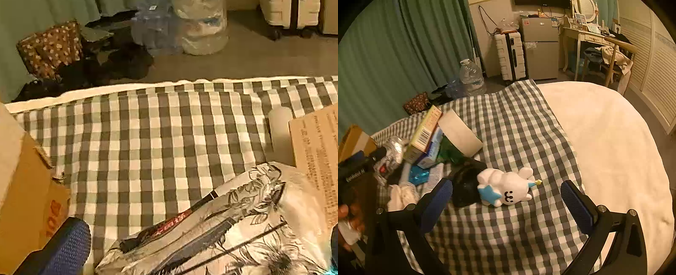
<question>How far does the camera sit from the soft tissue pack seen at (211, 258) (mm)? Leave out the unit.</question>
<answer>129</answer>
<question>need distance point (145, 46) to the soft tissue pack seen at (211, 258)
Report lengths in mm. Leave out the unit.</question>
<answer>1371</answer>
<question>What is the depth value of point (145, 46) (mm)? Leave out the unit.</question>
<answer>1398</answer>
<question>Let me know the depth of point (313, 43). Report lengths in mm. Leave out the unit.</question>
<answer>1319</answer>
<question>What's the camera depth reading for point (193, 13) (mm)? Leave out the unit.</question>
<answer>1220</answer>
